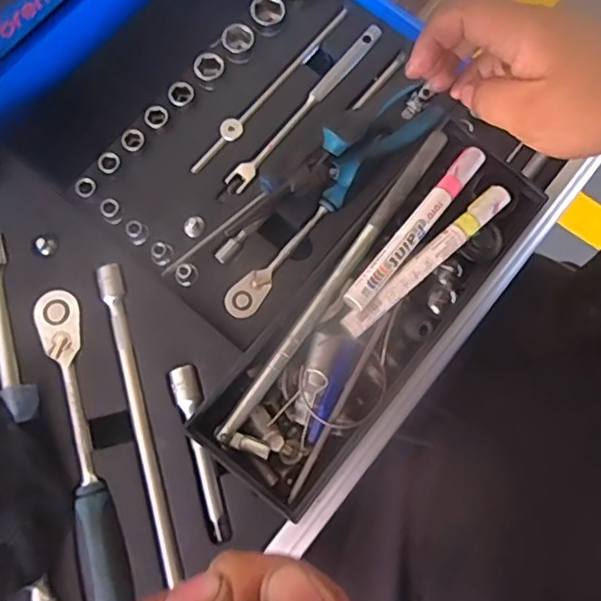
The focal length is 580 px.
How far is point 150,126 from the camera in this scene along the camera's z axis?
0.457m

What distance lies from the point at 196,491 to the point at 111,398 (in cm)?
9.1

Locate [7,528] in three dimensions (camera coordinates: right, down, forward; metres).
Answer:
(-0.196, 0.152, 0.387)

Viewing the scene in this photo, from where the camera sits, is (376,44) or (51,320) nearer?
(51,320)

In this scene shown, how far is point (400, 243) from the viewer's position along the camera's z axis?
37.4 cm

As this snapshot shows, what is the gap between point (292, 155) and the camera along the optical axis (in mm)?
448

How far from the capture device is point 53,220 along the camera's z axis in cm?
44.7

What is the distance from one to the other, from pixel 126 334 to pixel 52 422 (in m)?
0.079

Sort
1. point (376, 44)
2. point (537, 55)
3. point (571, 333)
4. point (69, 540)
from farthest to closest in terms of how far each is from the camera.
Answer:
point (376, 44), point (571, 333), point (69, 540), point (537, 55)

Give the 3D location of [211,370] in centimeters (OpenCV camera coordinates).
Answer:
(-6.4, 5.0, 41.6)

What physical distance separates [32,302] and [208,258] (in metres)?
0.133

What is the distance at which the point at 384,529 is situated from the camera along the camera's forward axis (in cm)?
42.7

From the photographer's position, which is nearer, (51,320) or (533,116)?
(533,116)

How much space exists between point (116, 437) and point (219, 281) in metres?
0.134

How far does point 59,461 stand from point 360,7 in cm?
42.9

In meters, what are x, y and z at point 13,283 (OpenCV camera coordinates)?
(-0.214, -0.013, 0.433)

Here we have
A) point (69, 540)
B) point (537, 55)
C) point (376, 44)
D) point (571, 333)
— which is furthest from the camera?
point (376, 44)

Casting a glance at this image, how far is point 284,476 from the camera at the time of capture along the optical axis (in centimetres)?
37.9

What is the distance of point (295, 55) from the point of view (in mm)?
489

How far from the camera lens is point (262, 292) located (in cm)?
43.7

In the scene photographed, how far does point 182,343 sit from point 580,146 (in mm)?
286

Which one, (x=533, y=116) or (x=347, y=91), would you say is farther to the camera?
(x=347, y=91)

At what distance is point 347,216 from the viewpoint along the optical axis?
17.73 inches
